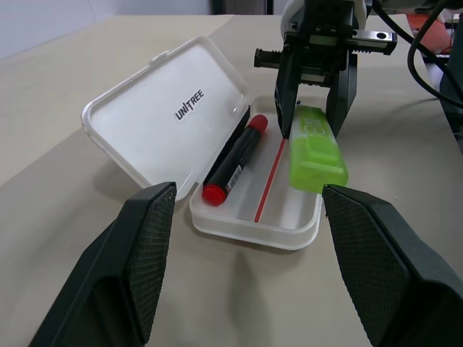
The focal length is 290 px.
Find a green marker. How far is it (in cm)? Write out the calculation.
Position in the image: (317, 165)
Opposite edges: (290, 148), (338, 149)
Size in the image = sqrt((338 - 290)^2 + (149 - 148)^2) = 48 px
True size: about 2.7 cm
Distance from the camera = focal length * true size / size in the image = 290 * 2.7 / 48 = 16.3 cm
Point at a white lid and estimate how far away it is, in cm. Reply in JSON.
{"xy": [132, 121], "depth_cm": 19.1}
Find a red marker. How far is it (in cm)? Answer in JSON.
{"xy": [222, 181], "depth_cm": 20.5}
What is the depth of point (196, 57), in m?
0.27
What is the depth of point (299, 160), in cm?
15.6
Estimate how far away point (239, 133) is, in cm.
26.6
